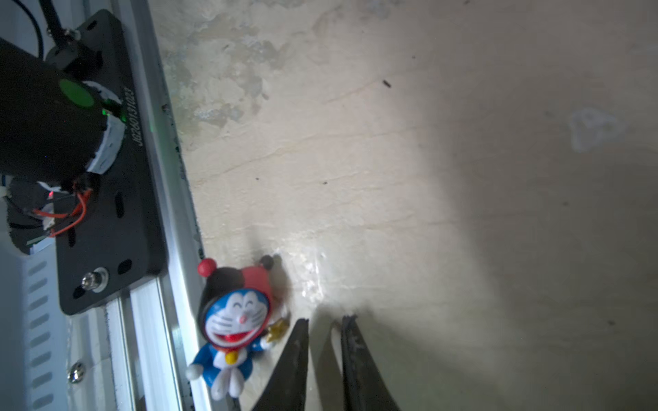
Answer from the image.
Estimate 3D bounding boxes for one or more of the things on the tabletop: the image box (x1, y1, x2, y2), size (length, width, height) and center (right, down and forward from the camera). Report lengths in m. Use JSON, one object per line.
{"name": "blue Doraemon figurine", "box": [186, 256, 274, 400], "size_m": [0.051, 0.028, 0.028], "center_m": [-0.039, 0.045, 0.099]}

